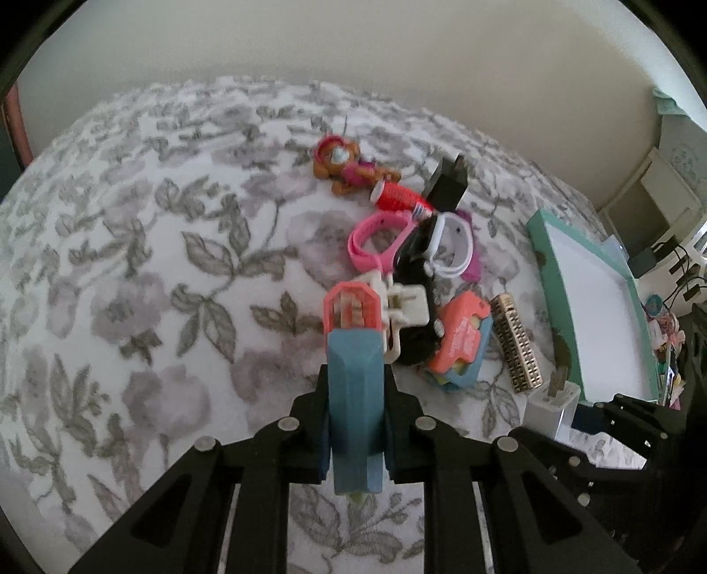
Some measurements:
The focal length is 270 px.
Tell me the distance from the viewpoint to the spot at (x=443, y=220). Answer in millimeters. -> 191 mm.
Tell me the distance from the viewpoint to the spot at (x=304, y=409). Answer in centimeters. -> 8.9 cm.
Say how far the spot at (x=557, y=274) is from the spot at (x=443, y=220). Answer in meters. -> 0.143 m.
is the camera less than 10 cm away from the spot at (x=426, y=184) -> No.
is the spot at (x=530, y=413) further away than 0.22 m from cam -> No.
